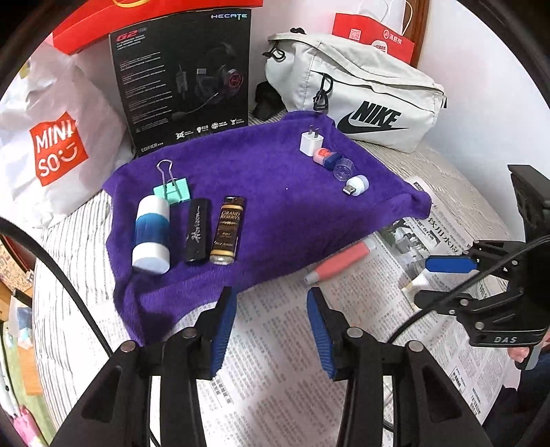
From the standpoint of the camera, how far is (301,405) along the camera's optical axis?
4.89 inches

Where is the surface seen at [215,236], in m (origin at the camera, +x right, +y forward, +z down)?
(-0.053, 0.195, -0.003)

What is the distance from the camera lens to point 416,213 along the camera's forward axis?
0.772 feet

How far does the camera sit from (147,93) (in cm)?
21.5

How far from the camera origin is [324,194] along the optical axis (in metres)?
0.249

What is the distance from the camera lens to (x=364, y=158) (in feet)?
0.872

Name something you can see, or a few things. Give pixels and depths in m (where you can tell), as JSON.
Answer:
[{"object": "white USB light", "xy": [357, 183], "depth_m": 0.237}, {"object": "purple towel", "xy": [275, 206], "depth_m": 0.233}, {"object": "clear cap", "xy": [343, 169]}, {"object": "mint binder clip", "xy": [171, 192], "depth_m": 0.223}, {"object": "brown bottle", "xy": [228, 230], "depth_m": 0.199}, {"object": "Miniso bag", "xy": [55, 137]}]

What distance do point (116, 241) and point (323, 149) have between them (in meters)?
0.281

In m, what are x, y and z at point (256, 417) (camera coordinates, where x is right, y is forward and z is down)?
(-0.012, 0.118, 0.136)

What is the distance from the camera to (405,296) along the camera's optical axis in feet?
0.591

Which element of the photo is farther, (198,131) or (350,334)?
(198,131)

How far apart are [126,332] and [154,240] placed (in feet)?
0.299

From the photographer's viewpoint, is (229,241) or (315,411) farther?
(229,241)

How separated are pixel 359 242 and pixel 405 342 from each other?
11.2cm

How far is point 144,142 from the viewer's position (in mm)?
275

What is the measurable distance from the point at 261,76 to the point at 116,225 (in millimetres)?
404

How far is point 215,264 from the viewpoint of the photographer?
188mm
